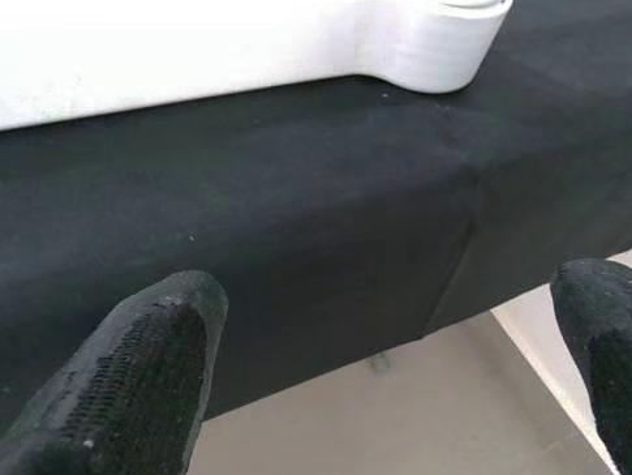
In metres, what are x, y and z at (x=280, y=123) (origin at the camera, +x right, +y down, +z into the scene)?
(-0.013, -0.045, 0.210)

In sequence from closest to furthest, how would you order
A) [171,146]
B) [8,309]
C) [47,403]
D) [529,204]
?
[47,403], [8,309], [171,146], [529,204]

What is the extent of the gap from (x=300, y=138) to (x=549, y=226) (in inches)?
5.17

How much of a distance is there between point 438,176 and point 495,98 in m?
0.063

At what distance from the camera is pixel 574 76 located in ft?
0.856

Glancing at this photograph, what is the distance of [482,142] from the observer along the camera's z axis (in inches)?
8.70

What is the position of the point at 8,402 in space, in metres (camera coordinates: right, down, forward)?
(-0.097, 0.052, 0.178)

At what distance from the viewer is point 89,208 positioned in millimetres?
177

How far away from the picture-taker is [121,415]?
0.066 meters

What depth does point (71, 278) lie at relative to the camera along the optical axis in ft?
0.542

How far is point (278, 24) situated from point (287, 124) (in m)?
0.038

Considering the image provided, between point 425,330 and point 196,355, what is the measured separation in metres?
0.204

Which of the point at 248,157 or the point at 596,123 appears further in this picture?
the point at 596,123

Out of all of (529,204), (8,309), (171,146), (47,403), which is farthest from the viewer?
(529,204)

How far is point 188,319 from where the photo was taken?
0.084 meters

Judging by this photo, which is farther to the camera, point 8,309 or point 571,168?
point 571,168

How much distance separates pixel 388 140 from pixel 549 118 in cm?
8.3

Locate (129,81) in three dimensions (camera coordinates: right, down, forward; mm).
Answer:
(-63, -53, 186)

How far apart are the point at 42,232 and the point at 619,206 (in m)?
0.268

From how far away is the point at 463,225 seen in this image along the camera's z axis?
0.713ft

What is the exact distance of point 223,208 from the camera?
7.26 inches

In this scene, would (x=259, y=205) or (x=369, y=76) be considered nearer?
(x=259, y=205)

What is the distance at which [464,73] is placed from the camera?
22.6 cm
